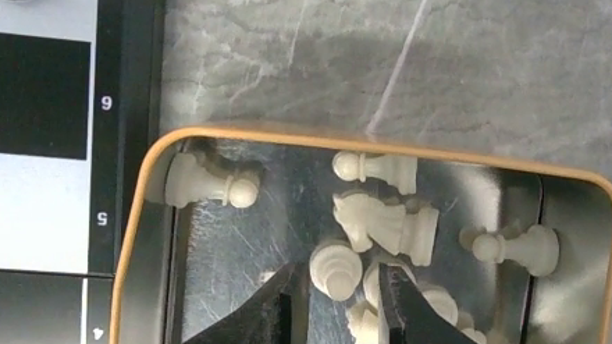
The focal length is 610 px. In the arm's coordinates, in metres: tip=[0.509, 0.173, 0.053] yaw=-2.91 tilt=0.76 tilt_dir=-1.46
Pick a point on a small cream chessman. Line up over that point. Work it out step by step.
Small cream chessman: at (356, 165)
Going straight down, the gripper lands at: (333, 248)
Error right in the picture ~ 0.007 m
Error up in the picture ~ 0.026 m
Picture right, in the arm's axes = (cos(yaw), sin(yaw)) = (cos(-2.91), sin(-2.91)) = (-0.973, -0.230)
Picture up, in the arm's axes = (-sin(yaw), cos(yaw)) = (0.230, -0.973)
Move = error right * picture right + error up * picture up = 0.007 * (-0.973, -0.230) + 0.026 * (0.230, -0.973) = (-0.001, -0.027) m
Target = tip + move = (0.509, 0.173) + (-0.001, -0.027) = (0.508, 0.146) m
Distance to move = sqrt((-0.001)**2 + (-0.027)**2) = 0.027 m
Lined up before the move (within 0.02 m)? 0.027 >= 0.02, so no
